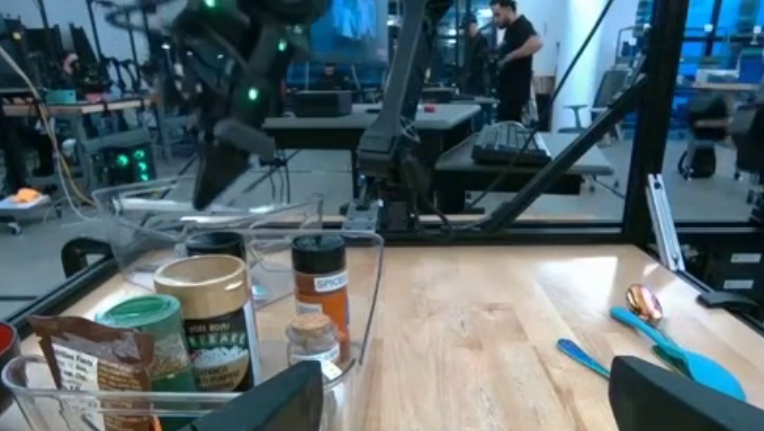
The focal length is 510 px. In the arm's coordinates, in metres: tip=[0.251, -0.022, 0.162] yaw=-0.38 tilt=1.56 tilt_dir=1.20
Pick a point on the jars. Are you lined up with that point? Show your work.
Jars: pixel (209, 318)
Spot straight below the gripper: below the picture
Error right in the picture ≈ -0.144 m
Error up in the picture ≈ 0.200 m
Picture right, in the arm's axes = (cos(yaw), sin(yaw)) = (cos(-0.38), sin(-0.38)) = (0.929, -0.371)
Picture up, in the arm's axes = (-sin(yaw), cos(yaw)) = (0.371, 0.929)
Move = error right × picture right + error up × picture up = -0.144 × (0.929, -0.371) + 0.200 × (0.371, 0.929) = (-0.060, 0.239) m
Target = tip + move = (0.251, -0.022) + (-0.060, 0.239) = (0.191, 0.217) m
Length of the move = √((-0.060)² + 0.239²) = 0.246 m
Lined up (within 0.02 m)? 0.246 ≥ 0.02, so no
